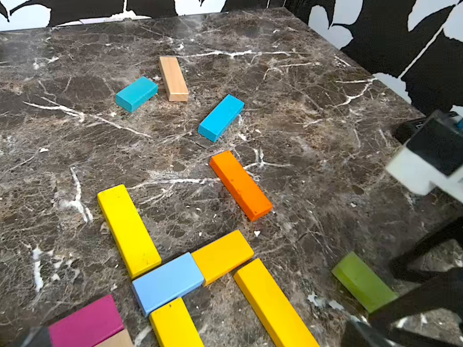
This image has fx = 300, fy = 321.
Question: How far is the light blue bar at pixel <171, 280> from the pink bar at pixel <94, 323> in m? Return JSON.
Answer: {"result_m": 0.070}

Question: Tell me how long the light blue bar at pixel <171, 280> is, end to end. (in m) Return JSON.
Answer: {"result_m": 0.060}

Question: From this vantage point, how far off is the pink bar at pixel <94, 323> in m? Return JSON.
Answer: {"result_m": 0.238}

